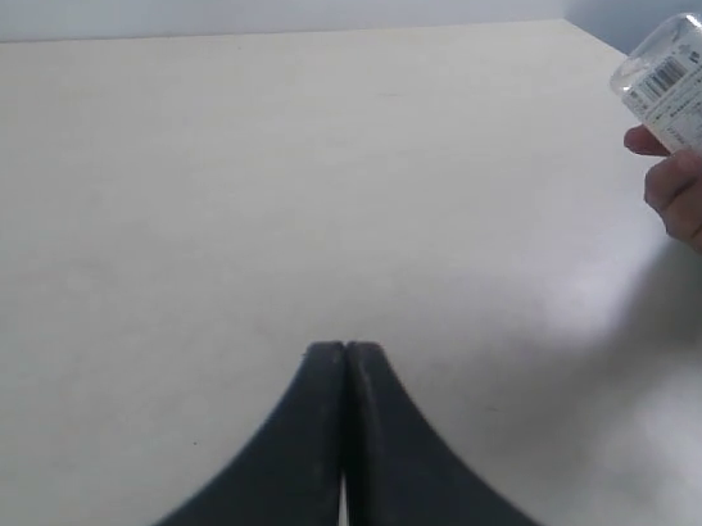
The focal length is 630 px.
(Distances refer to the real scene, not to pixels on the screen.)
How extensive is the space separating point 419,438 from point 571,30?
3.151ft

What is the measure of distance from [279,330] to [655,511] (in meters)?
0.218

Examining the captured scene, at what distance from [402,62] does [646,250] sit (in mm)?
325

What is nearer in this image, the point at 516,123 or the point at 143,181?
the point at 143,181

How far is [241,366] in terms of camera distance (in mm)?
341

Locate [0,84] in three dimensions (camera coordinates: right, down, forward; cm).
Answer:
(-26.7, -13.6, 47.5)

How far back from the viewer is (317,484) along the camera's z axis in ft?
0.241

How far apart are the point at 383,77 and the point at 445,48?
14.5cm

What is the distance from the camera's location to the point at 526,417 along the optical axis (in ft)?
1.194

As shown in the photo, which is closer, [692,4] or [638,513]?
[638,513]

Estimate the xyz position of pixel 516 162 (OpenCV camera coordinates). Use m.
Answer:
(0.153, -0.093, 0.580)

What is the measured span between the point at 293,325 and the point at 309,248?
0.230 feet

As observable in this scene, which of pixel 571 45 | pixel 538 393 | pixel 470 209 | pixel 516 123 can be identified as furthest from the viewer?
pixel 571 45

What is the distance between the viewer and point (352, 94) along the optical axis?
1.976 feet

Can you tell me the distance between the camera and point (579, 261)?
487mm

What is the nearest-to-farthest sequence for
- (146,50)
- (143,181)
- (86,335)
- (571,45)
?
(86,335) < (143,181) < (146,50) < (571,45)

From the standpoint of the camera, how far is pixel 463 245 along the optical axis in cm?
46.7

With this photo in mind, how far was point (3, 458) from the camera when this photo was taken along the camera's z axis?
0.277 metres

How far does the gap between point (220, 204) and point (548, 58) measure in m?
0.553

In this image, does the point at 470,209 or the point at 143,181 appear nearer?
the point at 143,181

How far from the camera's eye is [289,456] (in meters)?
0.080

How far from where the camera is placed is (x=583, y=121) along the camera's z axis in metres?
0.684

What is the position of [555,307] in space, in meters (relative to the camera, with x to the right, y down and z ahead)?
(0.140, 0.030, 0.441)
